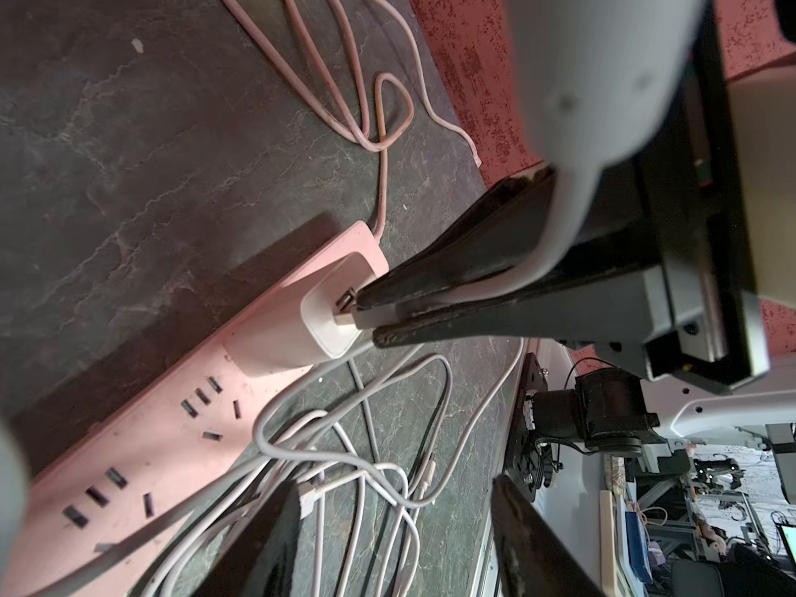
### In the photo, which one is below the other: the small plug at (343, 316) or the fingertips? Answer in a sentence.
The fingertips appear below the small plug at (343, 316) in the photo.

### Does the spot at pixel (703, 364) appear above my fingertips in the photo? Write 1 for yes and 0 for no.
1.

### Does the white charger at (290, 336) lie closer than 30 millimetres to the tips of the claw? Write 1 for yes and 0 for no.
0

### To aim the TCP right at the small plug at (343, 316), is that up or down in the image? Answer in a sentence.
Pointing the TCP at the small plug at (343, 316) means moving it in the image up.

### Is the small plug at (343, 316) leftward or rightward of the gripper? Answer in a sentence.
In this image, the small plug at (343, 316) sits on the gripper's left.

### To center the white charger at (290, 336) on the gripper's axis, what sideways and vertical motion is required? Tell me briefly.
It's 39 millimetres to the left and 20 millimetres up.

